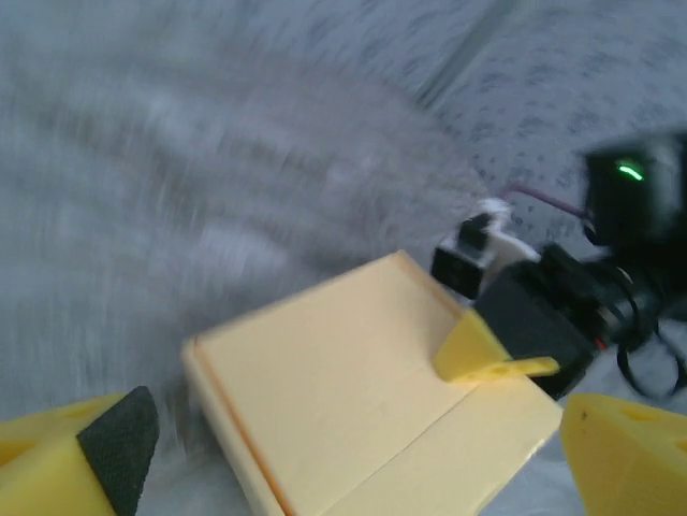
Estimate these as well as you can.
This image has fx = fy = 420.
Operator: How far away does pixel [304, 389] sit from the point where this was shot?
Robot: Approximately 20.7 cm.
Operator: Compare pixel [357, 74] with pixel [594, 401]: which one is closer to the camera?
Robot: Pixel [594, 401].
Operator: How far does the camera sit from pixel [626, 417]?
Robot: Approximately 7.5 cm.
Operator: Depth to pixel [400, 386], please.
Robot: Approximately 21.9 cm.
Operator: How far off is pixel [254, 461] from whoever took this picture?
Robot: Approximately 18.2 cm.
Operator: What's the z-distance of pixel [423, 323] from the camera?
Robot: Approximately 25.3 cm.
